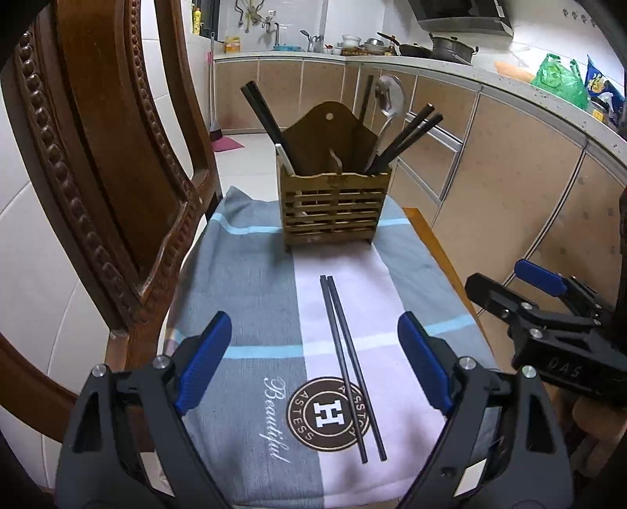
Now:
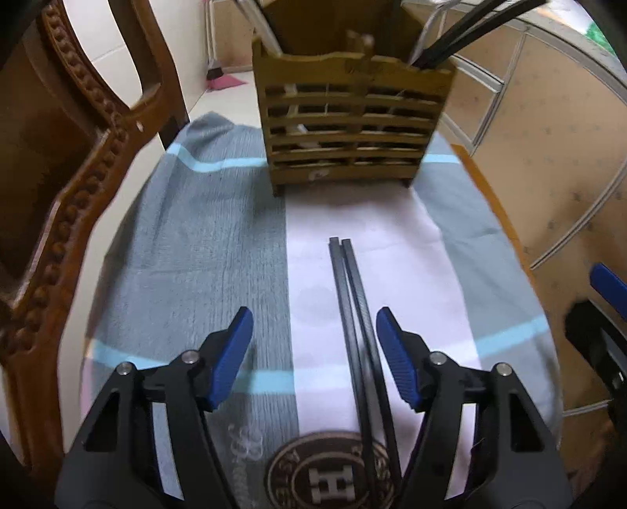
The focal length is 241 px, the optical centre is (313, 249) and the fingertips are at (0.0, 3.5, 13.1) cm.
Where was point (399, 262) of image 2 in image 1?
[361, 288]
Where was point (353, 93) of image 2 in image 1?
[332, 193]
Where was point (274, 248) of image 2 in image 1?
[288, 282]
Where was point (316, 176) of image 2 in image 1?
[312, 240]
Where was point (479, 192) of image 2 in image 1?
[421, 242]
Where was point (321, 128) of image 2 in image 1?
[314, 213]
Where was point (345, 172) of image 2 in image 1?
[329, 237]
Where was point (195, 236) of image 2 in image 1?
[237, 274]
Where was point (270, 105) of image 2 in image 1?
[287, 201]
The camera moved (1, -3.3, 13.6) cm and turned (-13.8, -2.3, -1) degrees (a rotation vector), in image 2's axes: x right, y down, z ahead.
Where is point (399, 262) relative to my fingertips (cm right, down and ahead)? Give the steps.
Match in image 1: (361, 288)
Lens distortion: small
Corrected for the turn = (361, 288) rotated by (13.8, 2.3, 1) degrees = (370, 231)
Shift in y = 231 - 262 = -31 px
Pixels from centre = 231 - 249 = -18 px
Depth = (focal length × move down - pixels from centre × move ahead) / shift = (241 × (-3.3) - (-18) × 13.6) / (-31) = (-795.3 - (-244.8)) / (-31) = -550.5 / (-31) = 17.8 cm
Right of the camera ≈ 6.6 cm
Down from the camera ≈ 1.1 cm
Offset = (right, down, depth) - fingertips = (6.6, 1.1, 17.8) - (0.0, 3.5, 13.1) = (6.6, -2.4, 4.7) cm
Would closing now pinch that exact spot? no
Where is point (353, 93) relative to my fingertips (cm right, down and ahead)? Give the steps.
Match in image 1: (332, 193)
Lens distortion: too large to triangulate
Estimated depth ≈ 13.7 cm
Right of the camera ≈ 2.7 cm
Down from the camera ≈ -10.5 cm
Offset = (right, down, depth) - fingertips = (2.7, -10.5, 13.7) - (0.0, 3.5, 13.1) = (2.7, -14.0, 0.6) cm
Would closing now pinch that exact spot? no
